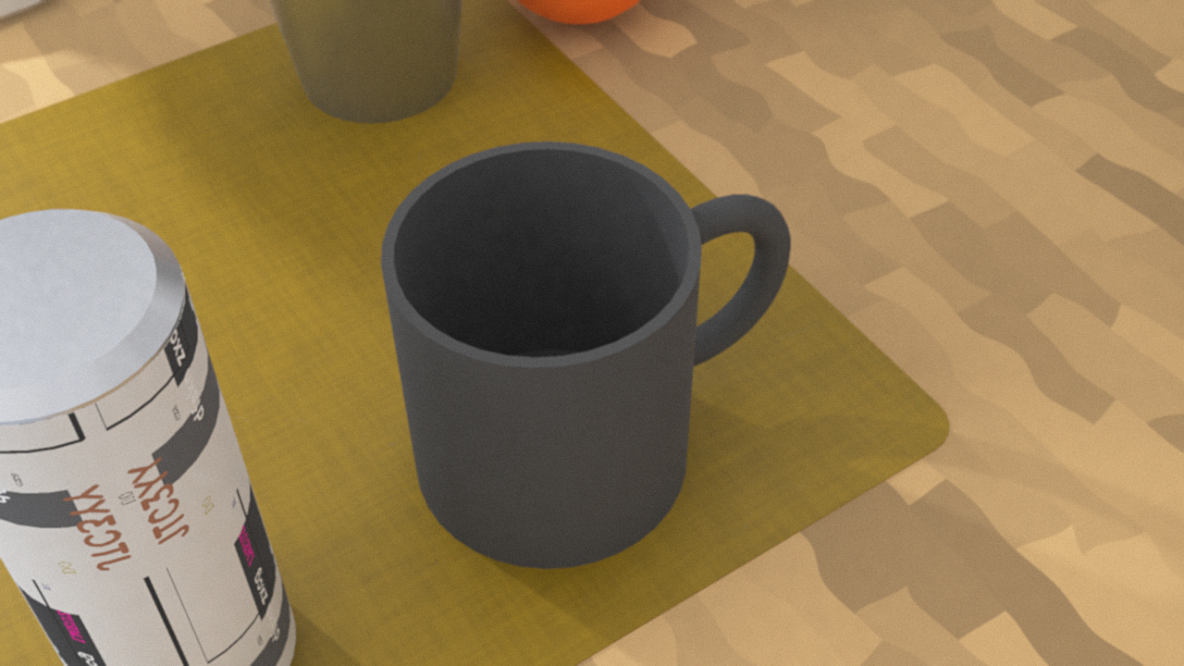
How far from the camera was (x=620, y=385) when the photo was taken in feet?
1.053

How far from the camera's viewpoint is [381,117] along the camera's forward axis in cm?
49.2

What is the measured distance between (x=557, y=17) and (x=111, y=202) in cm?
17.1

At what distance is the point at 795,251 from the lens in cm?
45.0

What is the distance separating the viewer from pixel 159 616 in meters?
0.292

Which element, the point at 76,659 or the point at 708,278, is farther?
the point at 708,278

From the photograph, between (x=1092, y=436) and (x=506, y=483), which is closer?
(x=506, y=483)

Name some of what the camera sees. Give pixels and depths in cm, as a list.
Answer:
- mug (550,291): 39.8 cm

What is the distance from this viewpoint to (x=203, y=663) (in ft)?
1.020

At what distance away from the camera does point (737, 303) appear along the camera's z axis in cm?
39.2

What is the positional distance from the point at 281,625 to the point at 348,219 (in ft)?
0.541

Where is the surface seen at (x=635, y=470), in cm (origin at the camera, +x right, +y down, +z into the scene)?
(1.1, 3.4, 35.0)

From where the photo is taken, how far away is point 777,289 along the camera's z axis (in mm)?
389

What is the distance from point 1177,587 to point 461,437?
192 mm

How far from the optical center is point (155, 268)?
25.8 centimetres

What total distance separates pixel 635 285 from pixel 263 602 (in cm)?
13.1

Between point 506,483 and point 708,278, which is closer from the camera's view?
point 506,483

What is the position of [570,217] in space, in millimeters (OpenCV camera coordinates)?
(-6, -31, 376)
